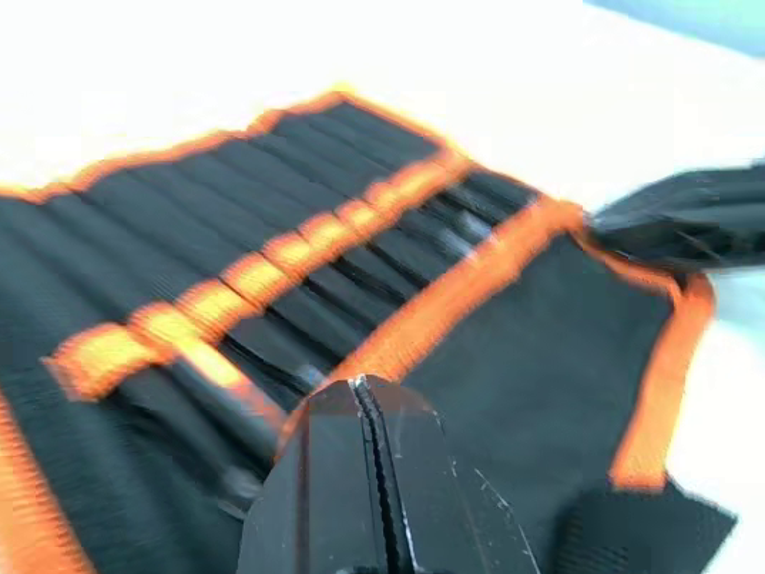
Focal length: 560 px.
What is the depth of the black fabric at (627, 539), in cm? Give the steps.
Physical span ≈ 3.2 cm
Endpoints: (559, 537), (721, 542)
Span in pixels = √((721 - 559)² + (542 - 537)²) = 162 px
Depth = focal length × physical span / span in pixels = 560 × 3.2 / 162 = 11.1 cm
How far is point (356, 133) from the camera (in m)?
0.23
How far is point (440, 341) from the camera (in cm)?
15.5
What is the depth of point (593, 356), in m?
0.17
